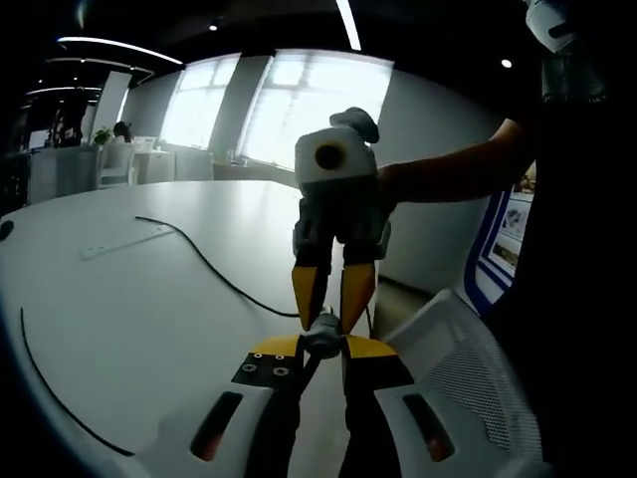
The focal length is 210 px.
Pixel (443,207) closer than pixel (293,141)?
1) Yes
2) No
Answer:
1
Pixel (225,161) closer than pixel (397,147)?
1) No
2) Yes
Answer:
1
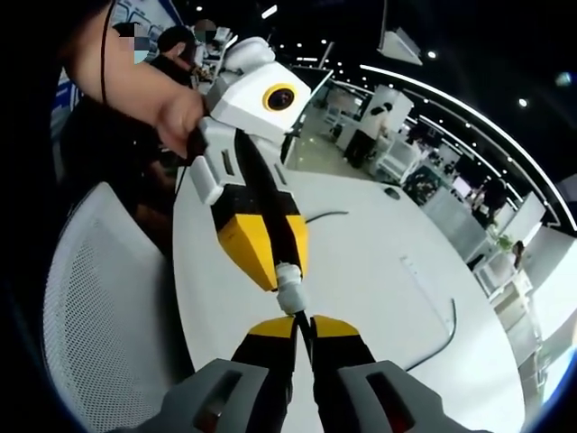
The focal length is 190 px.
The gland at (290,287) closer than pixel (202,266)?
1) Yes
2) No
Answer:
1
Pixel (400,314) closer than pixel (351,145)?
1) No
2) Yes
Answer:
2
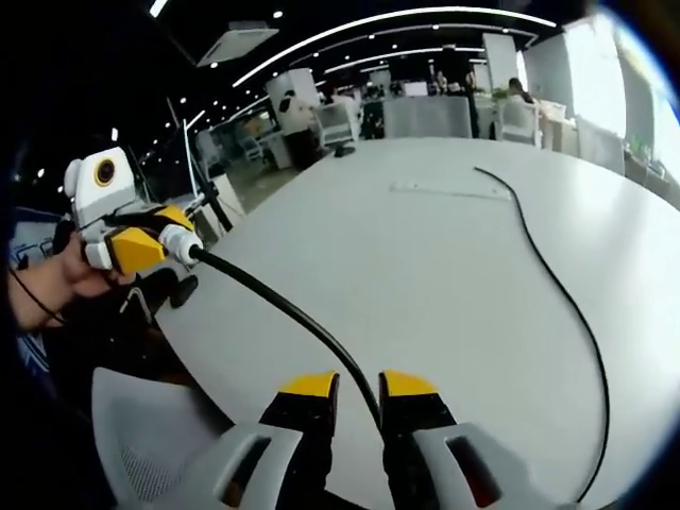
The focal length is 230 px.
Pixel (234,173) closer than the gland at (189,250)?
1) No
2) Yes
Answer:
1
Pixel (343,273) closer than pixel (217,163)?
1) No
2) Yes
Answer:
2
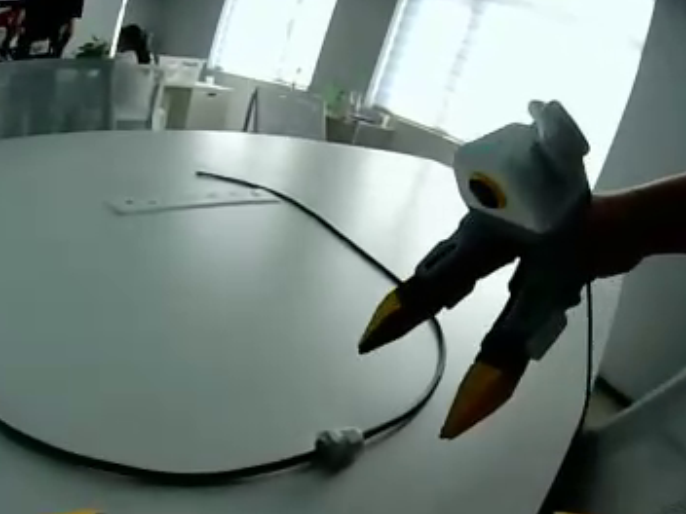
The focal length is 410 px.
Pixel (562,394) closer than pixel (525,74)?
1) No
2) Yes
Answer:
2
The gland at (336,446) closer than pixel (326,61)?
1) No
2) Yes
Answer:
2
